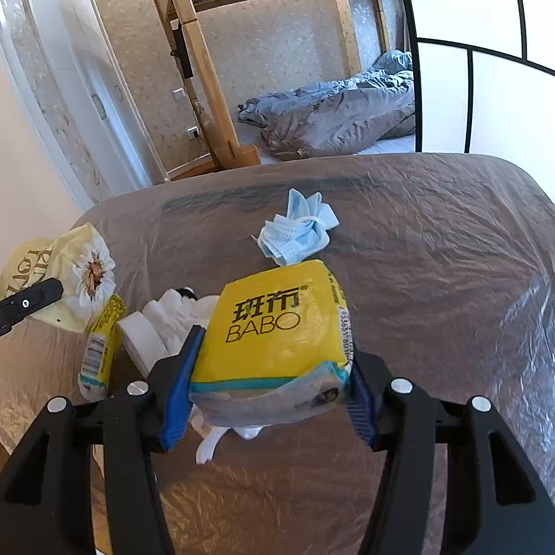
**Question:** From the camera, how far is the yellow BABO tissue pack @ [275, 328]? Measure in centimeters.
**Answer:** 9.9

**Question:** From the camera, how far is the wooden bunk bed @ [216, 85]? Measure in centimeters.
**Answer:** 95.8

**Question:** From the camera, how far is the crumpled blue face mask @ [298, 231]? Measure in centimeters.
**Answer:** 22.1

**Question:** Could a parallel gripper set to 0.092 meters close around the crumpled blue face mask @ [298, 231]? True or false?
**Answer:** True

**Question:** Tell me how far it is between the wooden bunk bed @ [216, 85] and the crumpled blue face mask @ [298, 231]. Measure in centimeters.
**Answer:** 103.4

